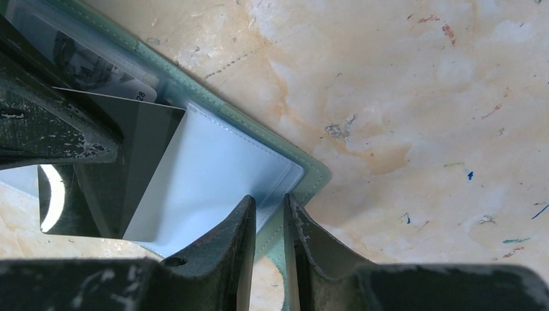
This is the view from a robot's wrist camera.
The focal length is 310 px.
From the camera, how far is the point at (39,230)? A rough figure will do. Approximately 191 millimetres.
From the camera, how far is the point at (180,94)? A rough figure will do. Approximately 137 millimetres.
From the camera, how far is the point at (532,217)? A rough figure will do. Approximately 140 millimetres.
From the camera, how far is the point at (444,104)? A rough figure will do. Approximately 125 millimetres.
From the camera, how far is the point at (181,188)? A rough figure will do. Approximately 155 millimetres.
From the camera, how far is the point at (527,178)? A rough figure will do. Approximately 133 millimetres.
